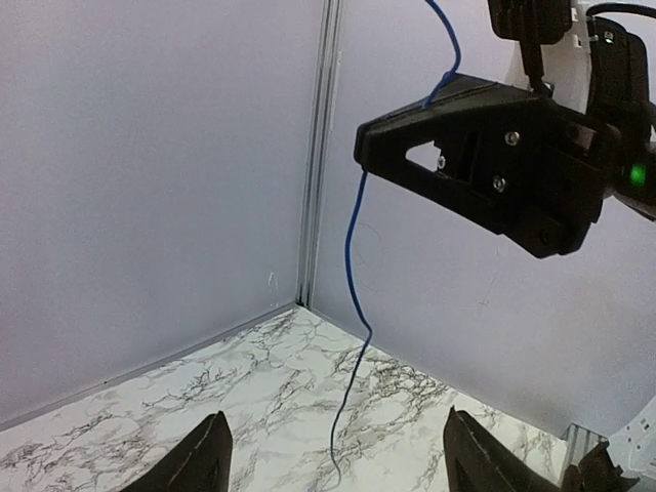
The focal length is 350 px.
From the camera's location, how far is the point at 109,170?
0.455 meters

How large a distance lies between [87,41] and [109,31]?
3.7cm

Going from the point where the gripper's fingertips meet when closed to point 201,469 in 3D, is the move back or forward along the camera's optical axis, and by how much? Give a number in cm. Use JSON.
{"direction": "back", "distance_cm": 2.3}

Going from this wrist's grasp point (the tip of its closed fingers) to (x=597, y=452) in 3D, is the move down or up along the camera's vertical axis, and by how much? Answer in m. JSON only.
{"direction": "down", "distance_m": 0.216}

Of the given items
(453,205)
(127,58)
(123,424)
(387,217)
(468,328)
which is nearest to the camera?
(453,205)

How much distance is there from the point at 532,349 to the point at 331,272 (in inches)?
19.68

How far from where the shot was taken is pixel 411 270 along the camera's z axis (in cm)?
71.0

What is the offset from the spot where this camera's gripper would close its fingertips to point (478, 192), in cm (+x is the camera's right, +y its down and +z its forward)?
(6.3, -8.0, 5.0)

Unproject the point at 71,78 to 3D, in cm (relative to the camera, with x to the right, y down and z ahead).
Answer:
(-37.9, -25.2, 35.5)

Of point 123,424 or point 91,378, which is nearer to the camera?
point 123,424

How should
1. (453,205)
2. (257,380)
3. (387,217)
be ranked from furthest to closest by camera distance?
1. (387,217)
2. (257,380)
3. (453,205)

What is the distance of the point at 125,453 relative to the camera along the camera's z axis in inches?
15.83

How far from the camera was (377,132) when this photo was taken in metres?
0.117

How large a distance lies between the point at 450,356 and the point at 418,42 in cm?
64.3

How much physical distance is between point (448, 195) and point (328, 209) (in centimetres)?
69.3

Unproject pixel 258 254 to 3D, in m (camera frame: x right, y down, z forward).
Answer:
(-0.170, 0.004, 0.769)

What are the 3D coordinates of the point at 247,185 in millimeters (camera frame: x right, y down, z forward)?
(-176, -138, 681)

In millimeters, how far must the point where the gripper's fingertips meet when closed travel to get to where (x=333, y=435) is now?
483

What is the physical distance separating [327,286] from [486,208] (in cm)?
75.3

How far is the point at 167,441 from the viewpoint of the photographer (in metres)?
0.446

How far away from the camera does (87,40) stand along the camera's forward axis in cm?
34.9

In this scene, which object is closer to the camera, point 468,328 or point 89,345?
point 89,345

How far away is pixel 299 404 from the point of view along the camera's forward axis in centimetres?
57.0

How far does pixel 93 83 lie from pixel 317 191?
545 mm

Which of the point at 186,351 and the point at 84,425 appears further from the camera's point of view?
the point at 186,351

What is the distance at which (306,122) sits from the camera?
744mm

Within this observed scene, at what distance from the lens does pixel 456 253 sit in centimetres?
63.7
